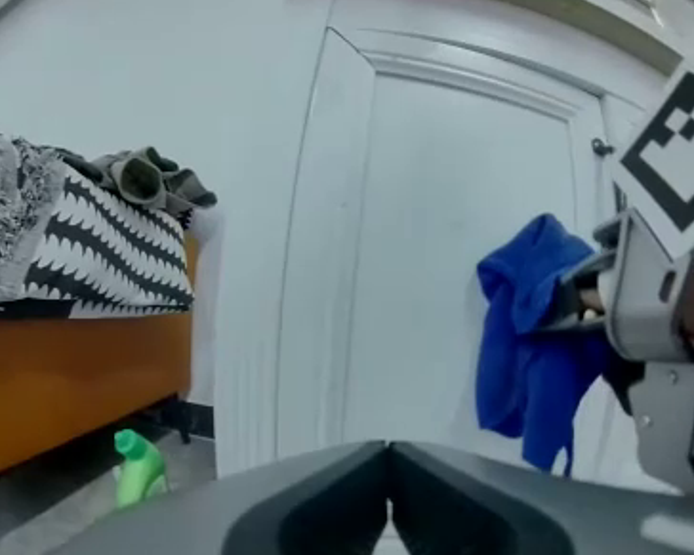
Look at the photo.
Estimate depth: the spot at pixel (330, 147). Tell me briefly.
Seen from the camera, the spot at pixel (330, 147) lies at a depth of 21 cm.
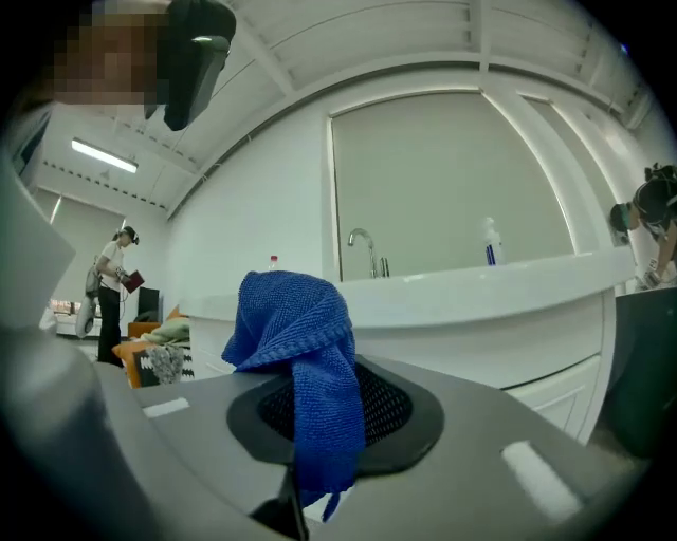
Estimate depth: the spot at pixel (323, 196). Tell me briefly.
Seen from the camera, the spot at pixel (323, 196) lies at a depth of 87 cm.
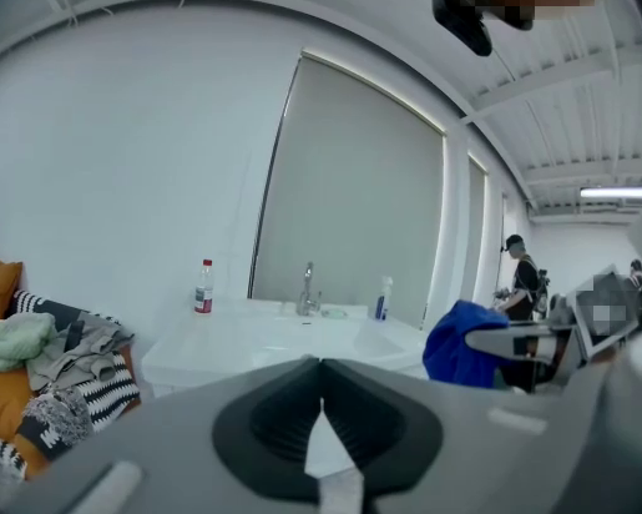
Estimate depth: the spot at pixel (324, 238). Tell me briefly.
Seen from the camera, the spot at pixel (324, 238) lies at a depth of 114 cm.
